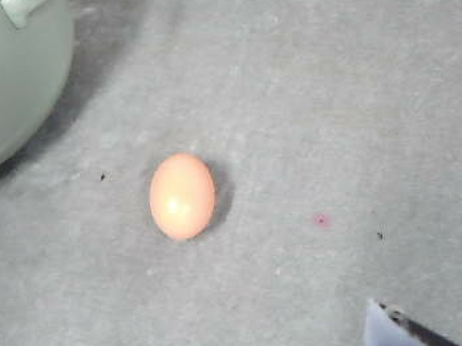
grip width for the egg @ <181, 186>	1.6 in.
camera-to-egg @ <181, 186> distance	14.8 in.
